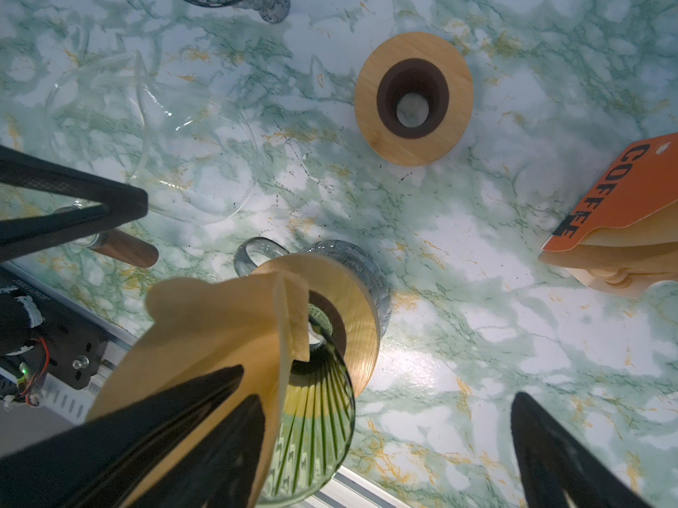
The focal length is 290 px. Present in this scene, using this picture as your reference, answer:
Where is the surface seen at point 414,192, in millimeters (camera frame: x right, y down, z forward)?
(73, -55, 260)

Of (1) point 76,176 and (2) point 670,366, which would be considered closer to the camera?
(1) point 76,176

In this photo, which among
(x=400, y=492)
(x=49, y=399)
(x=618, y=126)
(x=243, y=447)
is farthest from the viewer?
(x=49, y=399)

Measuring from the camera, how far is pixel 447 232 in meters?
0.255

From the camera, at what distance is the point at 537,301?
0.239 meters

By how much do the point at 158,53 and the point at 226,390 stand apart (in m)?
0.345

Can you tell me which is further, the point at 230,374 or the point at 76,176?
the point at 76,176

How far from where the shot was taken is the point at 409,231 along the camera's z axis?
10.42 inches

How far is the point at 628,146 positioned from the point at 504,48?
135mm

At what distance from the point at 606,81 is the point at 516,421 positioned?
0.927 feet

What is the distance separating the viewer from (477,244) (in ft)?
0.815

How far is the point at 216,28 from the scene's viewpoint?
0.296m

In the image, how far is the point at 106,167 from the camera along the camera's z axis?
34.6 centimetres

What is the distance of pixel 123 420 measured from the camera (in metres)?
0.077

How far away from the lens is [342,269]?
177 mm

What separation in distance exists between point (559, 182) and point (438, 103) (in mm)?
127

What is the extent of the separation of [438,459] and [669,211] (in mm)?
278

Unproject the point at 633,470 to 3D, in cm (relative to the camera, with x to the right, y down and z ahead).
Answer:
(27.8, 19.5, 23.0)

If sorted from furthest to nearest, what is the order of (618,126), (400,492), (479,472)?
(400,492), (479,472), (618,126)

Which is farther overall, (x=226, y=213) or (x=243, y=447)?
(x=226, y=213)

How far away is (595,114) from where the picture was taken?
21.0cm

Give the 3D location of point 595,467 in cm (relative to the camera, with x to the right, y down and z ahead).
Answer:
(5.6, 4.4, 5.5)

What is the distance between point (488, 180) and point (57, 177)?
0.270 m
